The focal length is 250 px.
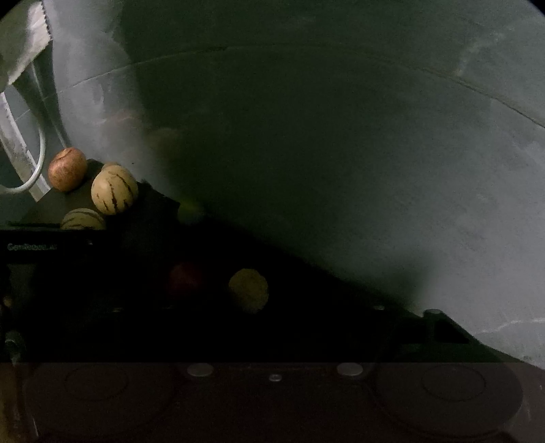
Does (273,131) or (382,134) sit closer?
(382,134)

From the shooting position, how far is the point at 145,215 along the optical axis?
232 mm

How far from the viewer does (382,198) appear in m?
0.118

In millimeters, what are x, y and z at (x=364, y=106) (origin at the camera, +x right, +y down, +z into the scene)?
(36, -53, 91)

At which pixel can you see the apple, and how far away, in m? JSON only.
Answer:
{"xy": [67, 169], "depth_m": 0.253}

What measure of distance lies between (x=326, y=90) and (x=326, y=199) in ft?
0.204

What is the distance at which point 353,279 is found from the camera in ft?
0.575

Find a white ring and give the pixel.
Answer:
(37, 164)

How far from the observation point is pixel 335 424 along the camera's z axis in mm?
37

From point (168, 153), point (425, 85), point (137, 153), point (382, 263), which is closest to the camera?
point (425, 85)

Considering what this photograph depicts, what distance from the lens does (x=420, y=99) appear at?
0.075m

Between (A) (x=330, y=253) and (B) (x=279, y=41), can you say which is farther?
(A) (x=330, y=253)

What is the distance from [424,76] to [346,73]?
31 mm

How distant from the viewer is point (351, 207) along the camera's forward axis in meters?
0.133

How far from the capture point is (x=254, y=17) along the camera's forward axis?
82mm

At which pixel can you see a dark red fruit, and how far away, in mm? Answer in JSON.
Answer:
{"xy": [185, 279], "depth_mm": 151}

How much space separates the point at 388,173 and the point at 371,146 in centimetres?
1.5

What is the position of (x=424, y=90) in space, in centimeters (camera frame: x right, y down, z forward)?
(5.5, -5.3, 7.1)

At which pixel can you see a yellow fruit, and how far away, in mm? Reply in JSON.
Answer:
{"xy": [249, 289], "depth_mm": 149}

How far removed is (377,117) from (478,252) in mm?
86

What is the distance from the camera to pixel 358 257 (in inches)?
6.21
